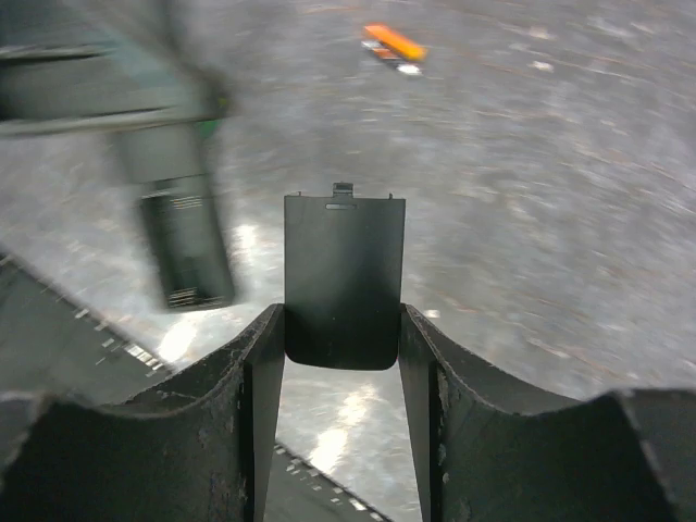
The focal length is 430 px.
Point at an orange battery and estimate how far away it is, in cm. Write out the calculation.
Location: (387, 37)
Edges: (366, 26), (424, 57)
Span in pixels = sqrt((424 - 366)**2 + (57 - 26)**2) = 66 px
True span ~ 4.8 cm
Distance = focal length * true span / span in pixels = 430 * 4.8 / 66 = 31.3 cm
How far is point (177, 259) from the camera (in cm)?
16.7
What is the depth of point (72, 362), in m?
0.335
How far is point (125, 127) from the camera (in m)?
0.144
